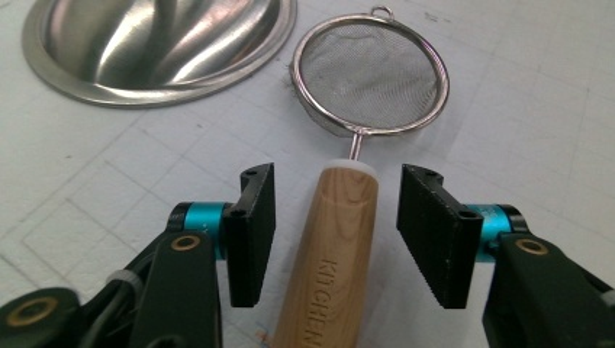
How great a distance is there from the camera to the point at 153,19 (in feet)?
0.55

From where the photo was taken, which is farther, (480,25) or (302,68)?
(480,25)

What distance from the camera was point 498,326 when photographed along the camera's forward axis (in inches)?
2.53

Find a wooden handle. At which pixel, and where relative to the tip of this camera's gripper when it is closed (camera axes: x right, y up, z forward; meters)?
(341, 239), offset (0.000, -0.014, -0.016)

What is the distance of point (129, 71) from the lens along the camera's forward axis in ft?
0.49

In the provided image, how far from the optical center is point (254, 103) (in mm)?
150

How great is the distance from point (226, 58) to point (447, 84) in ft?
0.35

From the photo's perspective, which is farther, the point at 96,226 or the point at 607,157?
the point at 607,157

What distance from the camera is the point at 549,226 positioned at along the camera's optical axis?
4.80 inches

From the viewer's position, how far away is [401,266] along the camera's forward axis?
113 mm

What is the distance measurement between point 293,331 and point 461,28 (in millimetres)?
188

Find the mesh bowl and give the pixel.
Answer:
[370,77]

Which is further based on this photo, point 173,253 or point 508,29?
point 508,29

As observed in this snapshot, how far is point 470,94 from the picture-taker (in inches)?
6.16

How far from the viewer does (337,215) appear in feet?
0.33

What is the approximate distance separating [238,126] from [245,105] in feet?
0.04

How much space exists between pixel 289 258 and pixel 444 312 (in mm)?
56

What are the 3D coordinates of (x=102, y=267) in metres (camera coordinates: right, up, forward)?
(-0.071, -0.033, 0.109)

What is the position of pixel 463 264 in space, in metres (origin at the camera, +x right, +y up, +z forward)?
(0.035, -0.020, 0.069)
